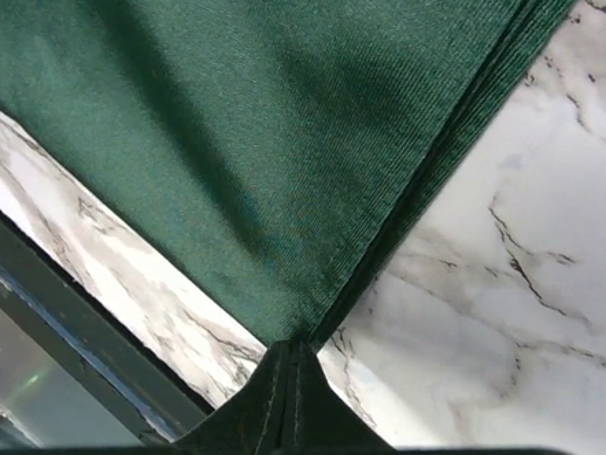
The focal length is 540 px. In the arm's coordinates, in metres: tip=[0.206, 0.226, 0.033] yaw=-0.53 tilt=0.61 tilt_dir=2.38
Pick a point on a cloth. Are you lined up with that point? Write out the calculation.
Cloth: at (270, 108)
Spot straight below the gripper: (321, 323)
Offset right in the image ≈ -0.014 m
Offset up in the image ≈ 0.063 m
Image right, in the arm's axes = (cos(yaw), sin(yaw)) = (cos(-0.53), sin(-0.53)) = (0.863, -0.506)
Image up, in the arm's axes = (-sin(yaw), cos(yaw)) = (0.506, 0.863)
Move = offset right × image right + offset up × image up = -0.014 × (0.863, -0.506) + 0.063 × (0.506, 0.863) = (0.020, 0.061) m
New position = tip + move = (0.206, 0.226) + (0.020, 0.061) = (0.226, 0.287) m
Distance to move = √(0.020² + 0.061²) = 0.064 m
Lined up (within 0.02 m)? 0.064 ≥ 0.02, so no
